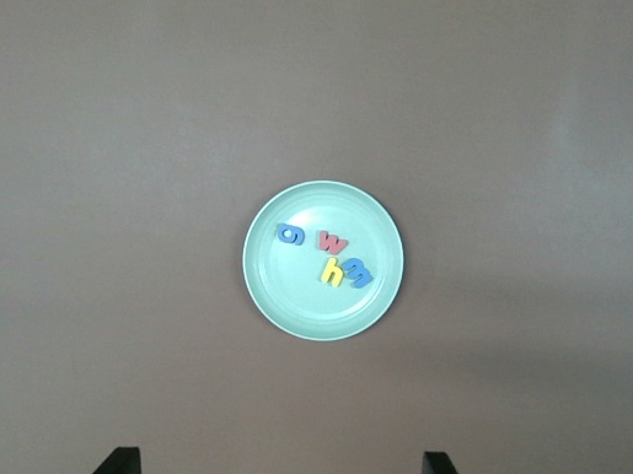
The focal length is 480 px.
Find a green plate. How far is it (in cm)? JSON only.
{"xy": [315, 296], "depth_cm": 61.9}
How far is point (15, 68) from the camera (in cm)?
60.6
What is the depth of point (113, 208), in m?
0.625
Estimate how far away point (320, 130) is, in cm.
59.3
